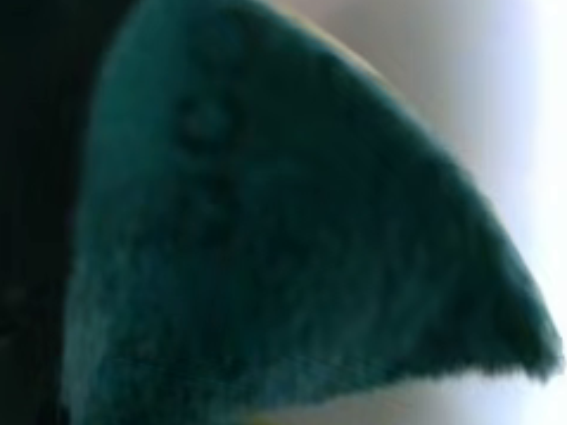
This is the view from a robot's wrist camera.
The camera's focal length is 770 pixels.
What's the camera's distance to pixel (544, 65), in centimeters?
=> Looks like 12.6 cm.
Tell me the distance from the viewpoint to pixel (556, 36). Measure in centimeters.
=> The camera is 12.6 cm from pixel (556, 36).
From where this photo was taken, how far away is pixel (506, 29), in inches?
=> Maybe 4.9 in.
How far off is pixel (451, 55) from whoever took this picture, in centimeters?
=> It's roughly 12.5 cm from the lens.
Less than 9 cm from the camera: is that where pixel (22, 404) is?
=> Nope.
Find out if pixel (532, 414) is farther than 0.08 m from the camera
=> Yep.
